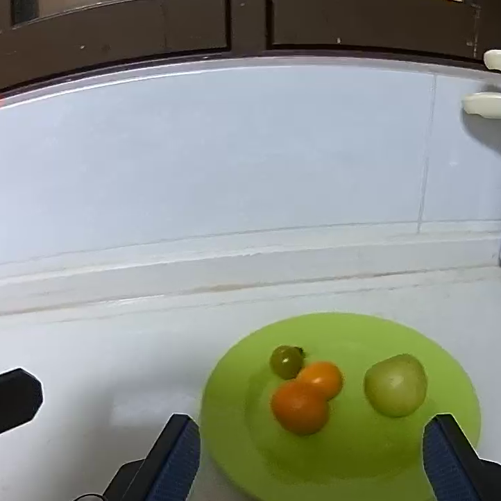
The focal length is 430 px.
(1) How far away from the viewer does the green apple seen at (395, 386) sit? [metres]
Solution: 0.314 meters.
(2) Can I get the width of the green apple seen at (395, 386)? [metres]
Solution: 0.047 meters.
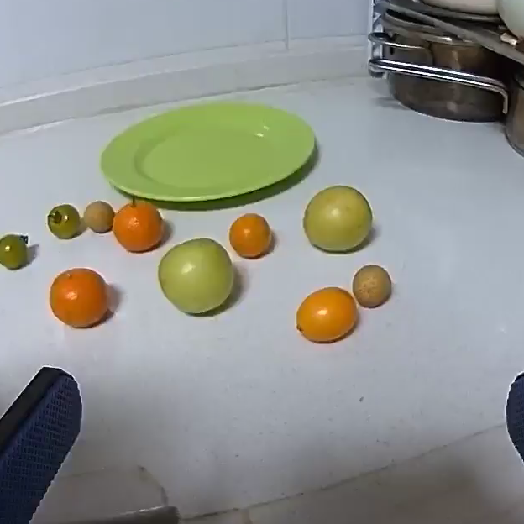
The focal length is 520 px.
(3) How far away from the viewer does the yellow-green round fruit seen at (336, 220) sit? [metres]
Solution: 0.374 meters.
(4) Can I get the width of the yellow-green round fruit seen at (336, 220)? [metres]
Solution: 0.050 meters.
